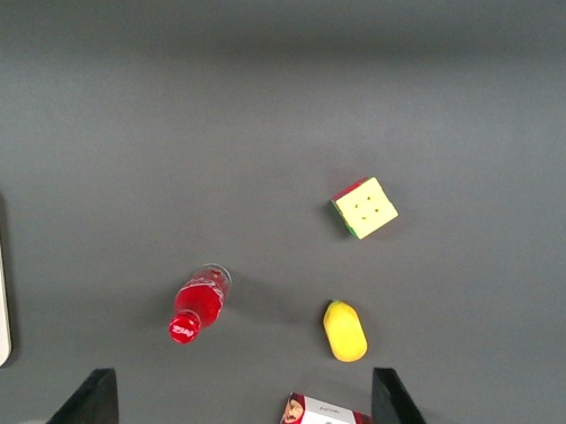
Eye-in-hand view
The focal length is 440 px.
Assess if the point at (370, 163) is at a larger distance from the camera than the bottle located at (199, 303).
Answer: Yes
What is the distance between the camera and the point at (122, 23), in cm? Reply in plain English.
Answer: Close to 56.8 centimeters.
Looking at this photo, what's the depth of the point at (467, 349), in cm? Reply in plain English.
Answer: Somewhere near 61.8 centimeters.
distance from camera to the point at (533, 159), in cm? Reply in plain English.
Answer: 60.1 centimeters from the camera.
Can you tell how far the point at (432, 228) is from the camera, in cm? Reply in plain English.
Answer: It's 60.3 centimeters away.
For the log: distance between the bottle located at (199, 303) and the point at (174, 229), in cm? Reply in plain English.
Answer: They're about 15.9 centimeters apart.
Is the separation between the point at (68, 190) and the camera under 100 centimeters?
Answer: Yes
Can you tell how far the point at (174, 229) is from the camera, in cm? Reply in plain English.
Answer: That's 58.9 centimeters.
